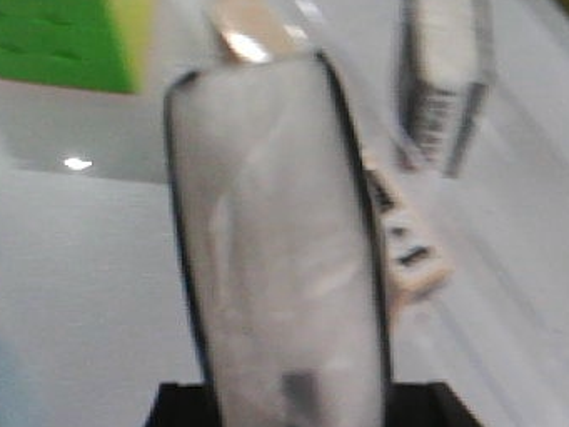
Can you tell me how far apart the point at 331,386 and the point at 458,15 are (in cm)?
25.1

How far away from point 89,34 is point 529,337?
259 mm

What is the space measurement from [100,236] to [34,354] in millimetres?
65

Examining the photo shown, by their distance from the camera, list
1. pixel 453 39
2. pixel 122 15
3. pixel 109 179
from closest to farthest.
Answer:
pixel 453 39 → pixel 122 15 → pixel 109 179

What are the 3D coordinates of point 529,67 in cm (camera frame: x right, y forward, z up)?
(13.6, 45.7, 8.1)

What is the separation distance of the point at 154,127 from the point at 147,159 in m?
0.019

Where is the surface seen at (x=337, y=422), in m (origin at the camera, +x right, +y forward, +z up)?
(0.006, 0.089, -0.023)

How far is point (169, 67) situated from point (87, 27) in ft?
0.206

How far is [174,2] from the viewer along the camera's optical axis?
46.0 cm

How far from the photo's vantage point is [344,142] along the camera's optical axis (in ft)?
0.312

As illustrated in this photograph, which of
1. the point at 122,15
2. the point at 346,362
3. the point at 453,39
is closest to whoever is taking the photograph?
the point at 346,362

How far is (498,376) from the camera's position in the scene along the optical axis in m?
0.393

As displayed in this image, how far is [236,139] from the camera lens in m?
0.093

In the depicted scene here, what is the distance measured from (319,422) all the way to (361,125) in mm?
356

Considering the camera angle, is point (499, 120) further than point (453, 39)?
Yes

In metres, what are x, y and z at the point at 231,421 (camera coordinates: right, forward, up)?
(-0.006, 0.090, -0.023)

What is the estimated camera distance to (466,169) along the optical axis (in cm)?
43.3

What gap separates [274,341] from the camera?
3.54 inches

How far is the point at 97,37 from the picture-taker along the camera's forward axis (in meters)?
0.398

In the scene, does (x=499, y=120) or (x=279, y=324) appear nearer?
(x=279, y=324)

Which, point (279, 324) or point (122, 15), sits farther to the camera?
point (122, 15)

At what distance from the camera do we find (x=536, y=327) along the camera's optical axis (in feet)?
1.323

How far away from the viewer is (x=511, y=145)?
0.440 m
